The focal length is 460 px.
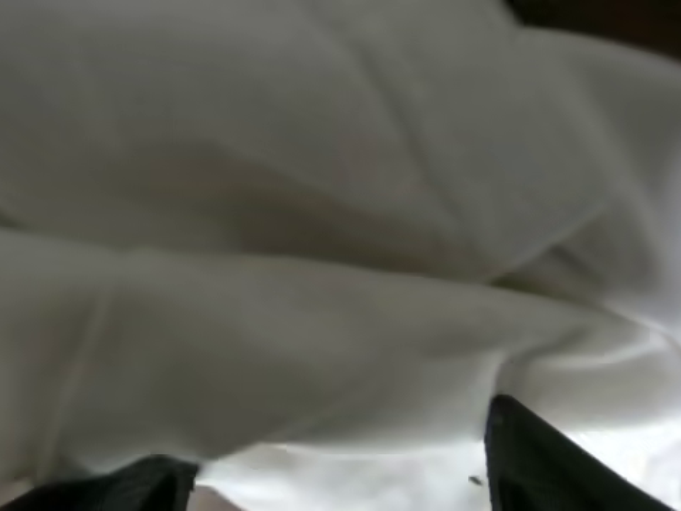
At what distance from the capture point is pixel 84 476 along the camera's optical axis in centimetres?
6.3

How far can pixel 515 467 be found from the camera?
80 mm

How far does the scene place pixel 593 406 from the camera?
0.359 feet

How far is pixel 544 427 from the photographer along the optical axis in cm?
7.7

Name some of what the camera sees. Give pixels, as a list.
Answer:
- white cloth (305, 243)

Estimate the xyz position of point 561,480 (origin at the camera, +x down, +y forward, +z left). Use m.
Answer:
(0.032, 0.065, -0.031)

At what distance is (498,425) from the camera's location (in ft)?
0.29

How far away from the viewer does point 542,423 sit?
7.9cm

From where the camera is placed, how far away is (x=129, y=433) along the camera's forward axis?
7.8cm

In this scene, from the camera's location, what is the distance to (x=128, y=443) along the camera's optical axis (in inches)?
2.80

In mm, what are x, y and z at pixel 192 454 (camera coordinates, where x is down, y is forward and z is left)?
(37, 85, 28)
